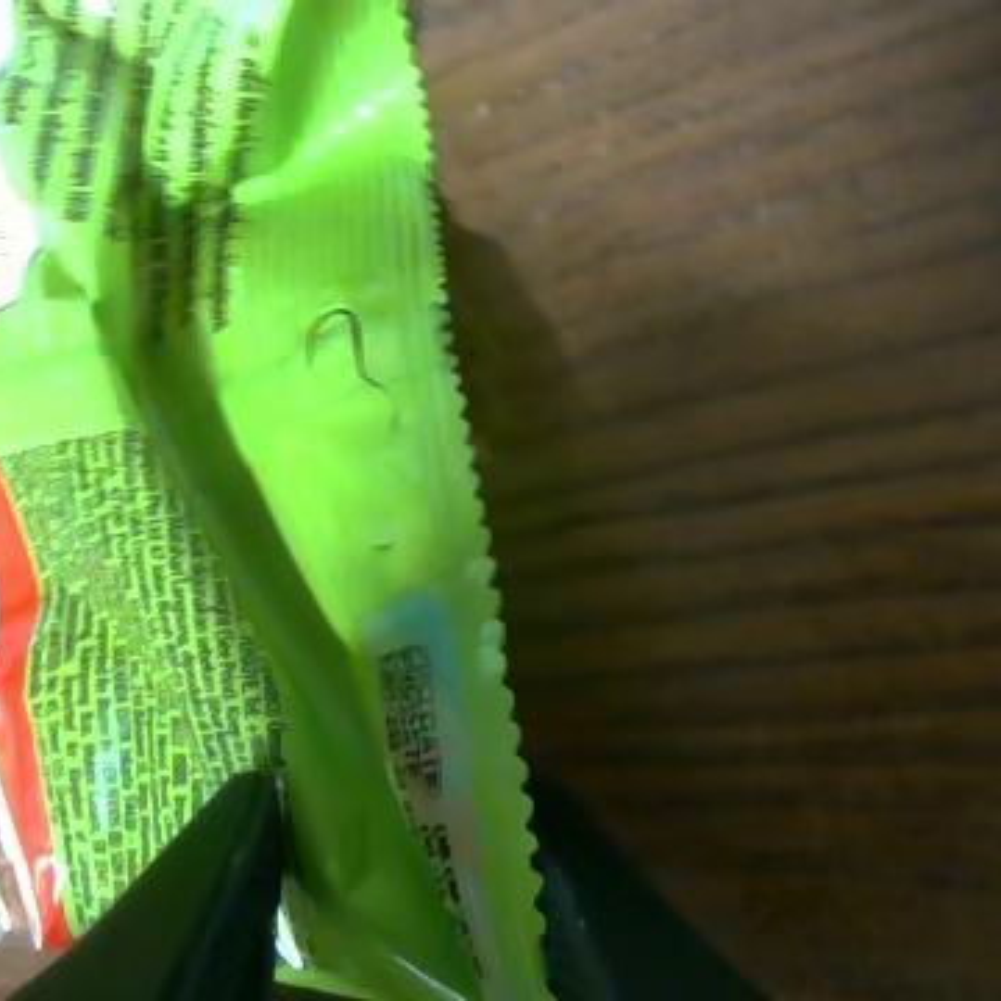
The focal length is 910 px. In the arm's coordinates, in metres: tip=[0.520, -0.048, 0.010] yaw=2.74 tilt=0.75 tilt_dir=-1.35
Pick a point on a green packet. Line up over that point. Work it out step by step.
Green packet: at (29, 546)
Where the gripper would land: (382, 821)
Error right in the image ~ -0.043 m
Error up in the image ~ 0.030 m
Image right, in the arm's axes = (cos(yaw), sin(yaw)) = (cos(2.74), sin(2.74)) = (-0.920, 0.391)
Image up, in the arm's axes = (-sin(yaw), cos(yaw)) = (-0.391, -0.920)
Move = error right * image right + error up * image up = -0.043 * (-0.920, 0.391) + 0.030 * (-0.391, -0.920) = (0.028, -0.044) m
Goal = tip + move = (0.520, -0.048) + (0.028, -0.044) = (0.548, -0.092) m
Length of the move = sqrt(0.028**2 + (-0.044)**2) = 0.052 m
Already lined up (within 0.02 m)? 0.052 >= 0.02, so no
